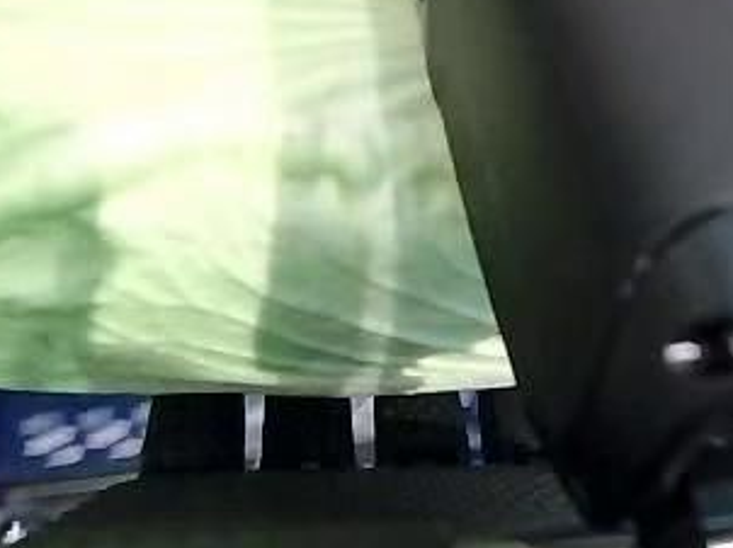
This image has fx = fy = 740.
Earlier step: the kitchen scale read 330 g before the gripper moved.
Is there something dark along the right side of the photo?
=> Yes, a large dark shape
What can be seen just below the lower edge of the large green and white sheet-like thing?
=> There is a dark area crossed by a few thin, pale upright strips, with a patterned blue patch at the left.
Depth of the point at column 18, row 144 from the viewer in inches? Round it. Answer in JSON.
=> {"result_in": 4}
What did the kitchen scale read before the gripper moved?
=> The kitchen scale read 330 g.
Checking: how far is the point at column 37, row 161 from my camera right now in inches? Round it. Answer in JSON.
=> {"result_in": 4}
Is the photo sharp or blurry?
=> Rather blurry
